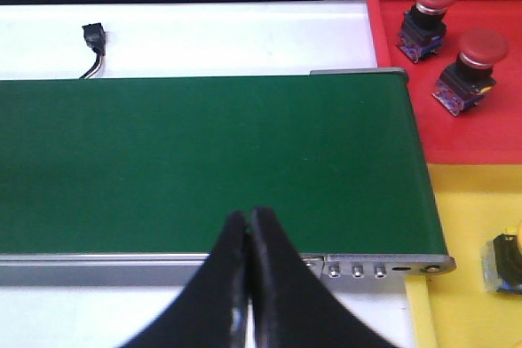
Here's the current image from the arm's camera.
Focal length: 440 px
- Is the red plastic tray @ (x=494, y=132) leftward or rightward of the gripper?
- right
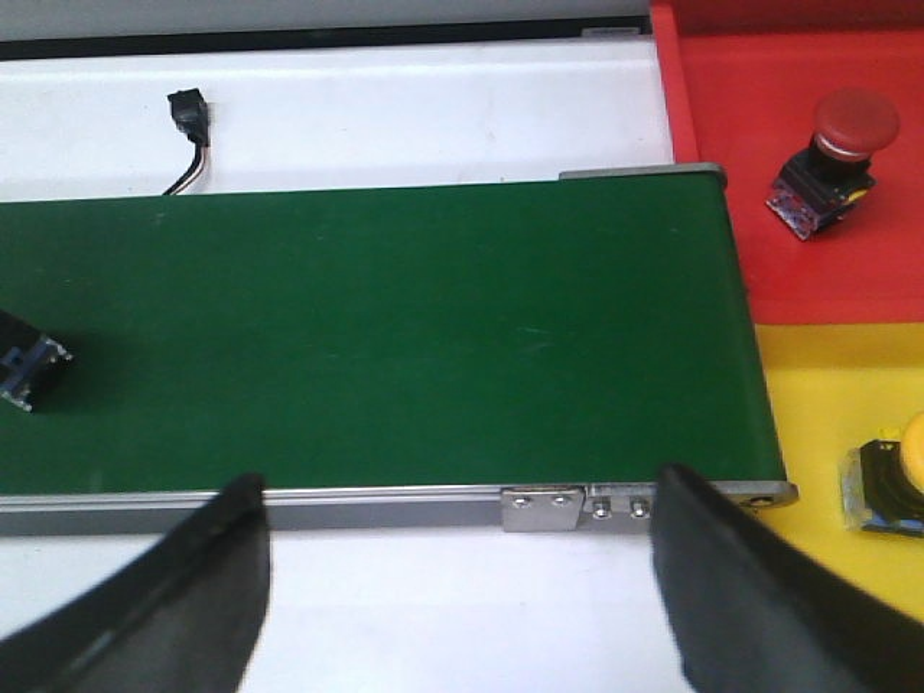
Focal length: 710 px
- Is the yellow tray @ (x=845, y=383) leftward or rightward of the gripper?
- right
